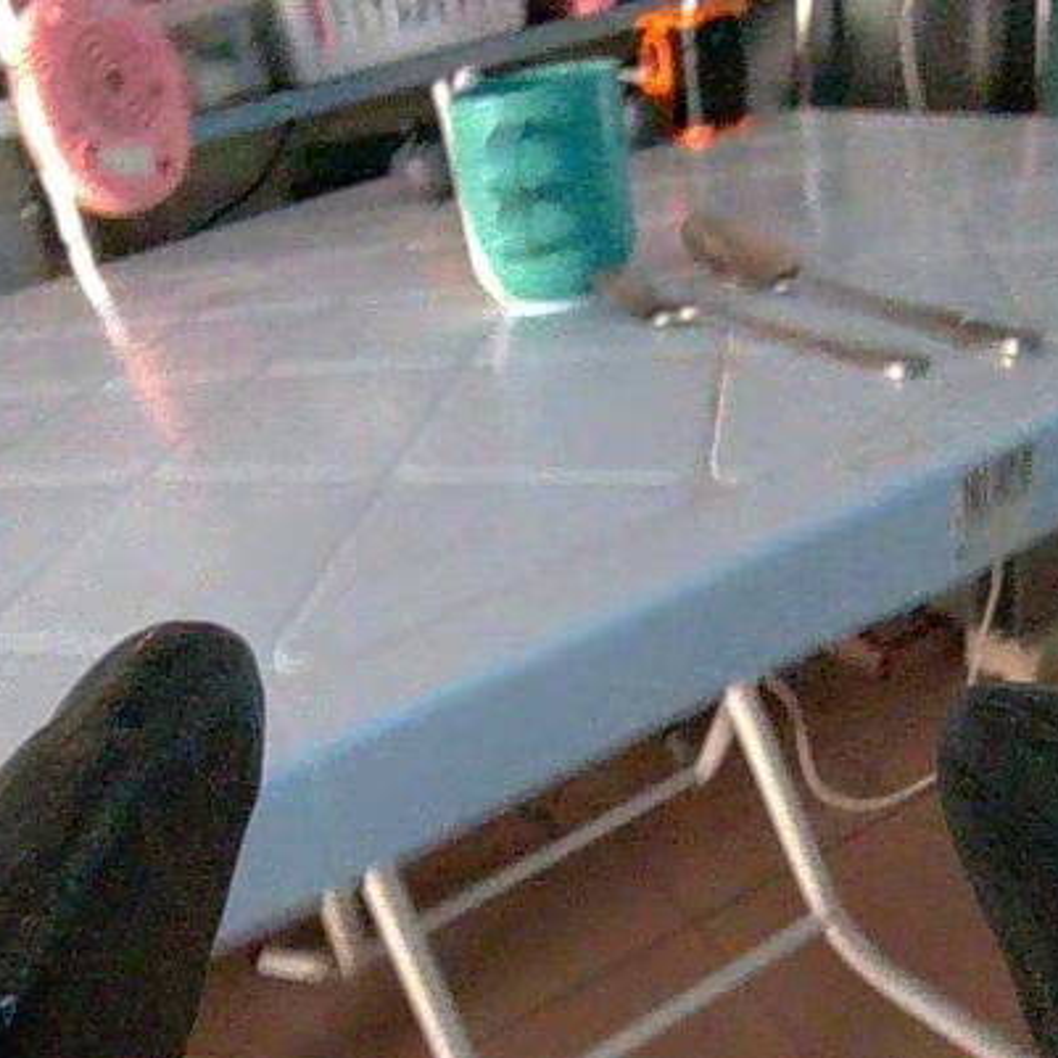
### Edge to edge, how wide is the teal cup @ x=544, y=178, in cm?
From the image, the width of the teal cup @ x=544, y=178 is estimated at 7.6 centimeters.

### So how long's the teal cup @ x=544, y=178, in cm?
Measured along its longest side, the teal cup @ x=544, y=178 is about 11.1 centimeters.

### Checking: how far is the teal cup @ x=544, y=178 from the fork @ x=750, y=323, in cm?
From the teal cup @ x=544, y=178 to the fork @ x=750, y=323 it is 11.0 centimeters.

